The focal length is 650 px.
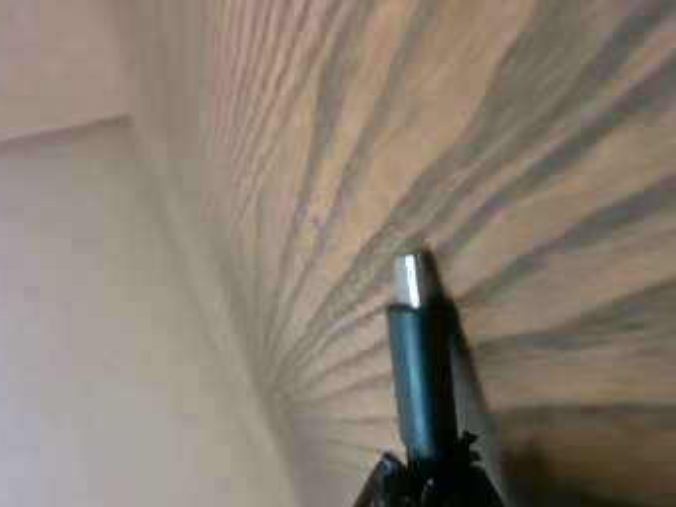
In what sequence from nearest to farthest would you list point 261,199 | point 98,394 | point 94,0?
point 261,199 → point 94,0 → point 98,394

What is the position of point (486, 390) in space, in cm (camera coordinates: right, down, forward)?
(2.1, 2.0, 9.1)

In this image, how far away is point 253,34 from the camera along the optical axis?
0.482 feet

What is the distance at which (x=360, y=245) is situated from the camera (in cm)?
12.5

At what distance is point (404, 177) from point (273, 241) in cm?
12.0

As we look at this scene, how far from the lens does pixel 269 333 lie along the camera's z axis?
0.968 ft

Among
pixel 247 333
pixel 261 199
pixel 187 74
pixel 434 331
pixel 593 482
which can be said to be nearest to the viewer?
pixel 593 482

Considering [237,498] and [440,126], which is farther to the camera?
[237,498]

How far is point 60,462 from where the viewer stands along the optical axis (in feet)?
2.81

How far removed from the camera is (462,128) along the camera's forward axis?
73 mm

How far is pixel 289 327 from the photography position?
0.24m

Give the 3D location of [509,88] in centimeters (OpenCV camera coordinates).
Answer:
(1.7, -1.6, 6.2)

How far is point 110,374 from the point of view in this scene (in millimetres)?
886

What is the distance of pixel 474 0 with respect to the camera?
63 millimetres

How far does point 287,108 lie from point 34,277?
83.3 centimetres

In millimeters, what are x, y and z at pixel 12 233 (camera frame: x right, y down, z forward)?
(-403, -25, 890)

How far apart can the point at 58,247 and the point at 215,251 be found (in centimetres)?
58.1

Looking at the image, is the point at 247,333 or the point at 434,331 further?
the point at 247,333

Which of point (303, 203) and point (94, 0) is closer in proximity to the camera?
point (303, 203)

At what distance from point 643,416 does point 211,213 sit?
0.31 metres

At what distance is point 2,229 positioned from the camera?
0.89 meters

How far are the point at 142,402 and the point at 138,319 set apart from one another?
0.11 meters

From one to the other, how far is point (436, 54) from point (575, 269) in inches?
1.17
